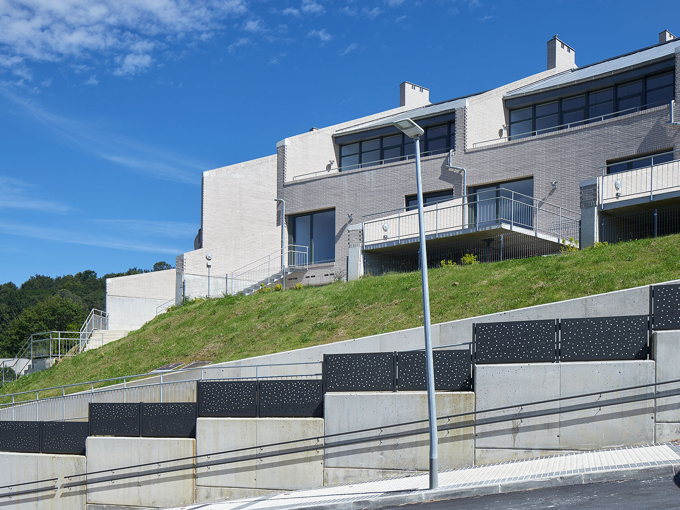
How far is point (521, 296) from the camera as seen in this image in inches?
800

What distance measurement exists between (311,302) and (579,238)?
32.8 ft

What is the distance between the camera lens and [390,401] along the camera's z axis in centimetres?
1504

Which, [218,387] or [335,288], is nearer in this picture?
[218,387]

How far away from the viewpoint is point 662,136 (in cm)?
2642

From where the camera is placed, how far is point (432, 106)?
1421 inches

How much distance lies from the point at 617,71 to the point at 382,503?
22.7 meters

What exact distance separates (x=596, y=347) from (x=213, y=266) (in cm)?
2540

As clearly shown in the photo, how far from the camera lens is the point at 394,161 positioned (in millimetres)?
34573

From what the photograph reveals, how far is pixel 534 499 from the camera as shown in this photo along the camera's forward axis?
1086 cm

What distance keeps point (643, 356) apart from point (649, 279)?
5.37 m

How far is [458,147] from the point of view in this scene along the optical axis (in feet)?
106

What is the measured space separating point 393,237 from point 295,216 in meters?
8.89

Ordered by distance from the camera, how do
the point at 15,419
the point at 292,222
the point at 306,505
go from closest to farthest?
the point at 306,505
the point at 15,419
the point at 292,222

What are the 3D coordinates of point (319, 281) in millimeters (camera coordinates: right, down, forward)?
(-960, 1222, 33862)

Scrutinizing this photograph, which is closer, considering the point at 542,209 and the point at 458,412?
the point at 458,412

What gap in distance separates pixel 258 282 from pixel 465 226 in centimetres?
1269

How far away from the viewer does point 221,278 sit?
35890mm

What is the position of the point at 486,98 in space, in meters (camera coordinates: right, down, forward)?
(6.58, -7.04, 32.39)

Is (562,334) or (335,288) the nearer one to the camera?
(562,334)

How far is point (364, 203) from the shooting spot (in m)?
34.0

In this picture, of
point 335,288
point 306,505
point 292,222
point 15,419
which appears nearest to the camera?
point 306,505

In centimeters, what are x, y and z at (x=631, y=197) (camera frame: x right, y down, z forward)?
(978, -193, 2404)
